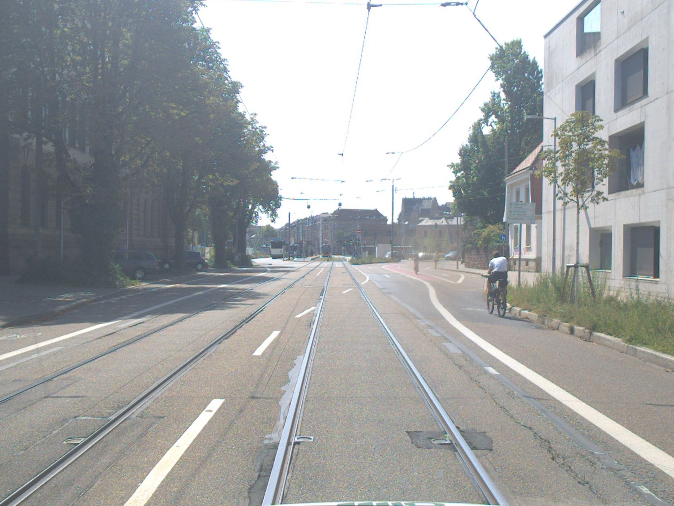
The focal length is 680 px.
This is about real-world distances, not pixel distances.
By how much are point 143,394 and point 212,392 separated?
0.75 m

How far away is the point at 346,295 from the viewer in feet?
79.1

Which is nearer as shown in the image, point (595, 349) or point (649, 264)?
point (595, 349)

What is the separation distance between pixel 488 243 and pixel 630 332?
55572mm

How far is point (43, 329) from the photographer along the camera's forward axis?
573 inches

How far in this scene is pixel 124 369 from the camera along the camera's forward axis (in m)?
8.95

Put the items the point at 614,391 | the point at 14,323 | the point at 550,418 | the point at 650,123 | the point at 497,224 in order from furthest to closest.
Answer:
the point at 497,224 → the point at 650,123 → the point at 14,323 → the point at 614,391 → the point at 550,418

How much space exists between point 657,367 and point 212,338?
23.9 feet

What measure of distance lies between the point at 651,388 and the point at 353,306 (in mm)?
11417

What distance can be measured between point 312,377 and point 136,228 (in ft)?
159

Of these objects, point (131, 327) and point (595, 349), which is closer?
point (595, 349)

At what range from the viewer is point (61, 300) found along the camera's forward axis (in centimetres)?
2157

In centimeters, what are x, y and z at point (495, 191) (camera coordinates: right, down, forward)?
(1718, -639, 7343)

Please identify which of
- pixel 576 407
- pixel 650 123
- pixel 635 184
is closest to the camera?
pixel 576 407

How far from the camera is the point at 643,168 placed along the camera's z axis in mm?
27281

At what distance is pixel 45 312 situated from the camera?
17.8 m

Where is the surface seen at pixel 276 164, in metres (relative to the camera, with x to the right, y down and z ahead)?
(-5.47, -7.70, 62.20)

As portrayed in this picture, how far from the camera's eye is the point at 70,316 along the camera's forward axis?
17.6m

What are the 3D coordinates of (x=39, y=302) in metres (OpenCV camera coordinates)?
(-8.87, 1.41, 20.54)

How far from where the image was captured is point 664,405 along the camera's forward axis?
729cm

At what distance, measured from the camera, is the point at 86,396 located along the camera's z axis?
291 inches

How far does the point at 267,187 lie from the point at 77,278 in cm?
3561

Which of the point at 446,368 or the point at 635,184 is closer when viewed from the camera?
the point at 446,368
